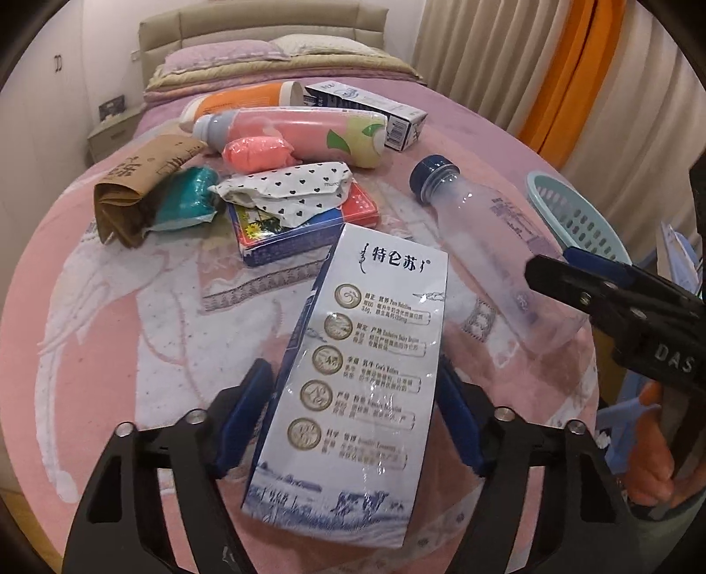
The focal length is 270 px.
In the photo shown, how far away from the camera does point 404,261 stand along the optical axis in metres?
0.123

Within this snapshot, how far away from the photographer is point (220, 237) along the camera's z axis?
0.528 feet

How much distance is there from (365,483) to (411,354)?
0.168ft

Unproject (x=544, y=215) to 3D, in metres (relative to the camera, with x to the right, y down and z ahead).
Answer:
(0.250, -0.102, 0.280)

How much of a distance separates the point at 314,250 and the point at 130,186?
0.402ft

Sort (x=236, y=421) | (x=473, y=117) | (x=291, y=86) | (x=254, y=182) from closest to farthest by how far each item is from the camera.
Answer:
(x=236, y=421), (x=254, y=182), (x=291, y=86), (x=473, y=117)

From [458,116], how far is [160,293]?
1370mm

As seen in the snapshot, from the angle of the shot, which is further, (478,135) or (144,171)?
(478,135)

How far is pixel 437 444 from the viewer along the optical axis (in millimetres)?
113

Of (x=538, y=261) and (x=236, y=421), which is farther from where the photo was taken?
(x=538, y=261)

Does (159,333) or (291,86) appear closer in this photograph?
(159,333)

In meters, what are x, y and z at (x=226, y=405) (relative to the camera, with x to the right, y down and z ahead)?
(-0.042, 0.037, 0.077)

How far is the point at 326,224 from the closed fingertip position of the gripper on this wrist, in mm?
80

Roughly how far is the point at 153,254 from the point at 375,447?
173 millimetres

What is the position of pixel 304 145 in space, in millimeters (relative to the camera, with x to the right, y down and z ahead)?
(-38, -115, 186)

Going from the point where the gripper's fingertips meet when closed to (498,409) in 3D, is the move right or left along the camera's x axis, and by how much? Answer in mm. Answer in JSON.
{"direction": "right", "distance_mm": 48}

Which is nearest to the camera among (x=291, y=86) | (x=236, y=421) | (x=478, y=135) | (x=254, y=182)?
(x=236, y=421)

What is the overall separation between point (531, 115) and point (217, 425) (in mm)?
2172

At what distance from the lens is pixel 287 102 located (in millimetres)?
204

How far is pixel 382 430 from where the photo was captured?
3.29 inches

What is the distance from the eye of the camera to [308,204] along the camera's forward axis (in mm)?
155

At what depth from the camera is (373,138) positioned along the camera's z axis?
183 mm

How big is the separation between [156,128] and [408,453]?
432 mm

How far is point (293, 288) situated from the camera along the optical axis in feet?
0.491

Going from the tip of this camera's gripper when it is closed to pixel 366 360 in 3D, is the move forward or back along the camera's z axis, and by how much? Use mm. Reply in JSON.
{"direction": "back", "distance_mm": 32}

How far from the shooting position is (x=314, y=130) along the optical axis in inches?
7.10

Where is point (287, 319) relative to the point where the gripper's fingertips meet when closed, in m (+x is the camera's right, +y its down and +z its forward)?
(-0.034, -0.021, 0.008)
